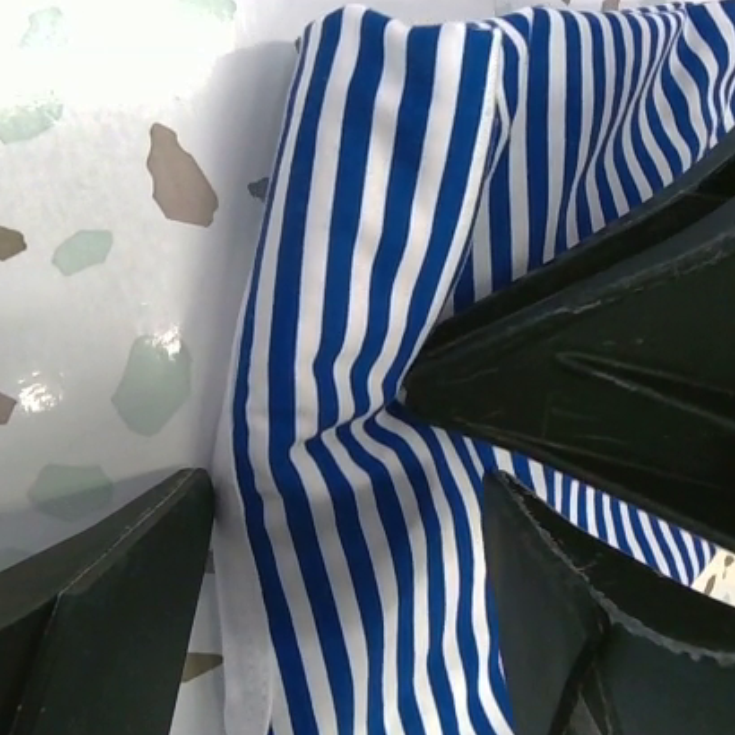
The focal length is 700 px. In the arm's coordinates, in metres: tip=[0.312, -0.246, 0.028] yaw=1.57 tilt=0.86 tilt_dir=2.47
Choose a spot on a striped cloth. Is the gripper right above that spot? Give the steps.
Striped cloth: at (531, 124)
Where the gripper would land: (327, 475)
Gap right in the image: about 0.059 m
Gap up in the image: about 0.078 m
Image right, in the arm's axes = (cos(yaw), sin(yaw)) = (cos(1.57), sin(1.57)) = (0.001, 1.000)
Image up, in the arm's axes = (-sin(yaw), cos(yaw)) = (-1.000, 0.001)
Move = gap right * image right + gap up * image up = 0.059 * (0.001, 1.000) + 0.078 * (-1.000, 0.001) = (-0.078, 0.059) m
New position = tip + move = (0.312, -0.246) + (-0.078, 0.059) = (0.234, -0.187) m
Distance to move = sqrt((-0.078)^2 + 0.059^2) = 0.098 m
Lined up (within 0.02 m)? 0.098 >= 0.02, so no
